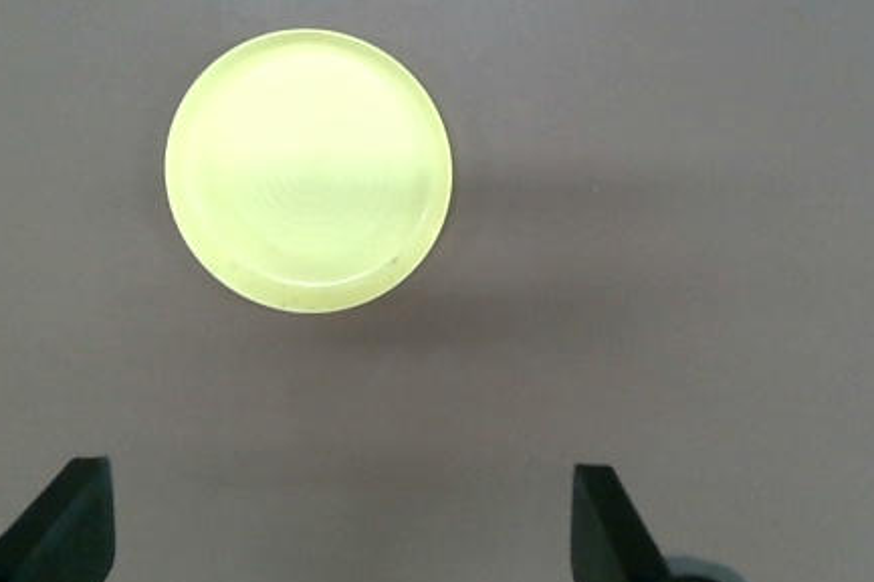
I'm trying to aim at the yellow plate near <309, 170> — tell me the sideways and up/down shift.
A. 0.05 m to the left and 0.03 m down B. 0.05 m to the right and 0.03 m down C. 0.05 m to the right and 0.03 m up D. 0.05 m to the left and 0.03 m up
=> D.
How far forward is the yellow plate near <309, 170>, measured from the fingertips along where the gripper points?
A. 0.19 m B. 0.36 m
=> B.
